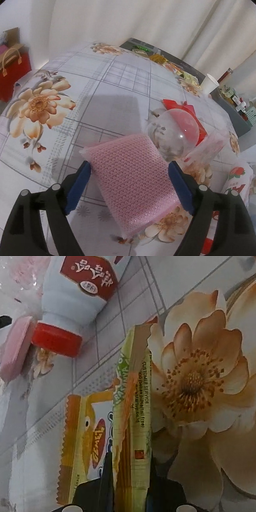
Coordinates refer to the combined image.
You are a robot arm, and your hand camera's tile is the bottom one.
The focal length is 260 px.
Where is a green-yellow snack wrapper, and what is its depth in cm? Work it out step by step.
Location: (133, 442)
Opposite edges: (111, 451), (151, 452)
Apparent size = √((151 - 111)² + (452 - 451)²) = 40 px
True size ≈ 1.6 cm
Distance from the camera = focal length · true size / apparent size = 260 · 1.6 / 40 = 10.4 cm
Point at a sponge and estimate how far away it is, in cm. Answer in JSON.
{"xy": [17, 349], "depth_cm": 31.2}
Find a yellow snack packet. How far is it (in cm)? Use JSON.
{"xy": [85, 433], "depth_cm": 17.1}
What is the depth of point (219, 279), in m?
0.134
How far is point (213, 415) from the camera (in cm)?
11.5
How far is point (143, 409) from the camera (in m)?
0.106
